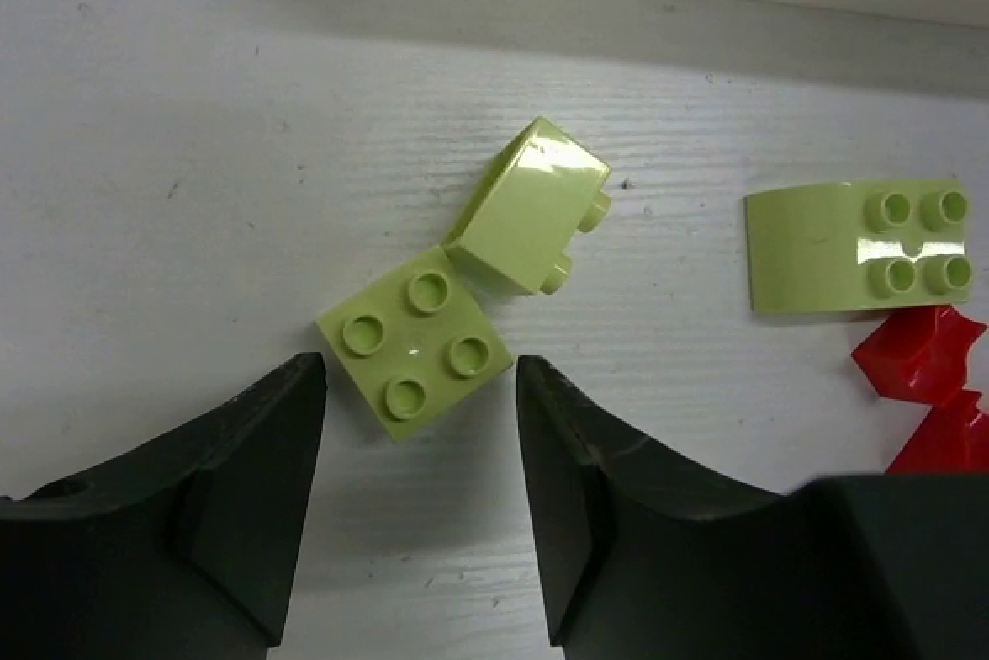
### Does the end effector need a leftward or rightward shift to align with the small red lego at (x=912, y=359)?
right

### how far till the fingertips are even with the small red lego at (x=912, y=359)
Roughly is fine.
about 1 centimeter

